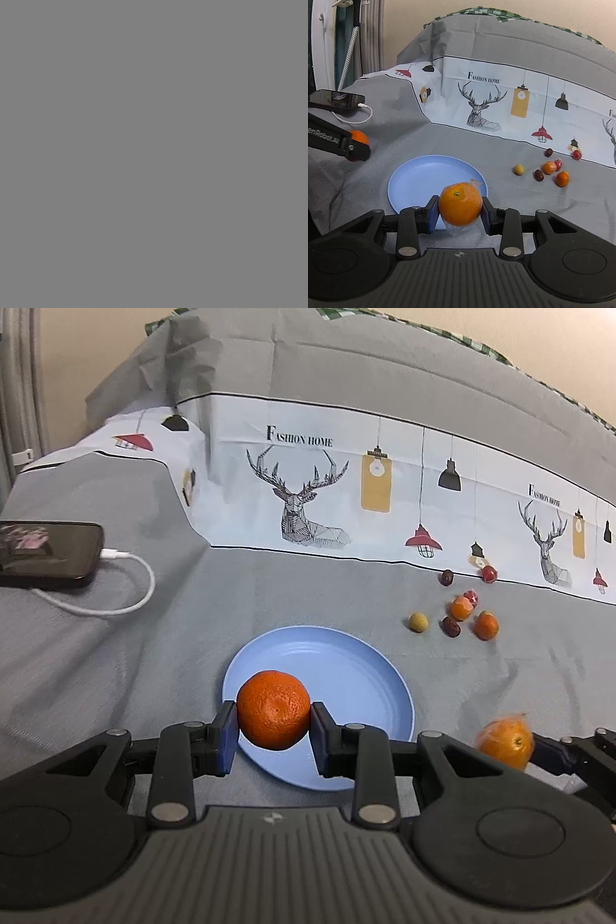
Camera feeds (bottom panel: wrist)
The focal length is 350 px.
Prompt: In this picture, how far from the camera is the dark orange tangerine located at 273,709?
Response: 13.8 cm

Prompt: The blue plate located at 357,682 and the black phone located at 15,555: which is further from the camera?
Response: The blue plate

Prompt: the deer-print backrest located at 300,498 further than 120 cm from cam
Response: No

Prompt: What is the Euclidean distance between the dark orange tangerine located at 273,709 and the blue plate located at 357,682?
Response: 27.0 cm

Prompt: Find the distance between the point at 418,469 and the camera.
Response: 65.5 cm

